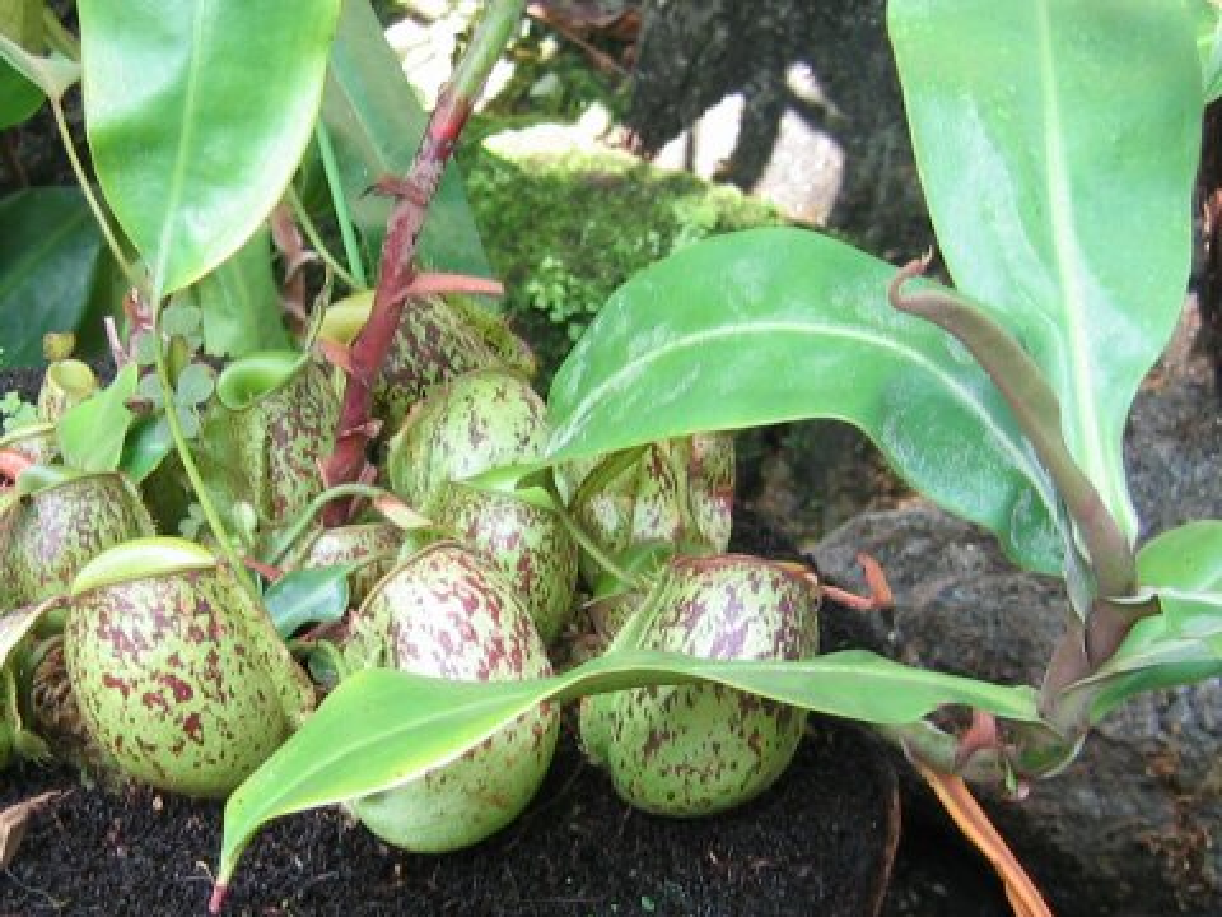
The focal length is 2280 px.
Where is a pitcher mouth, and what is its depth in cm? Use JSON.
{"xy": [141, 561], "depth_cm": 53.2}
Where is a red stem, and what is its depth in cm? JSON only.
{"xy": [390, 296], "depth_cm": 58.1}
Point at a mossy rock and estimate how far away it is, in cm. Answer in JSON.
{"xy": [586, 230], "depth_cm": 104.0}
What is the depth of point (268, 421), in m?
0.606
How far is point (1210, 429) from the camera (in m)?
0.882
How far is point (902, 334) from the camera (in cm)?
55.7
